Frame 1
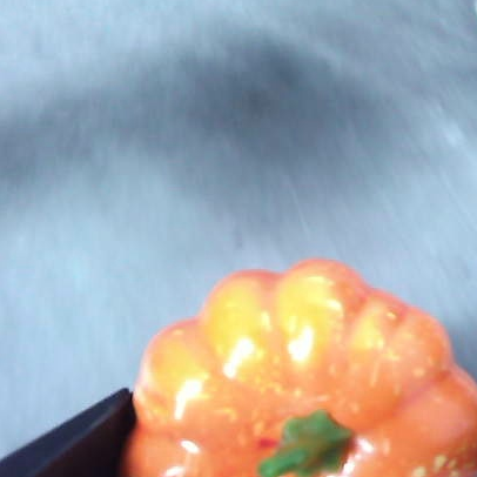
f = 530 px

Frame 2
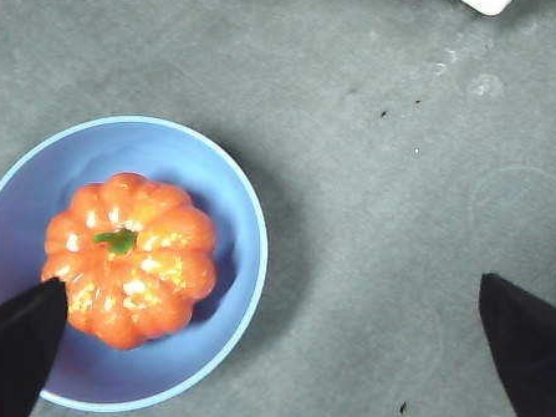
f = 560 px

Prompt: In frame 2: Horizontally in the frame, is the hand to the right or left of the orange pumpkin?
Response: right

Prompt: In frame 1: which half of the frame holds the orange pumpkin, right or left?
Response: right

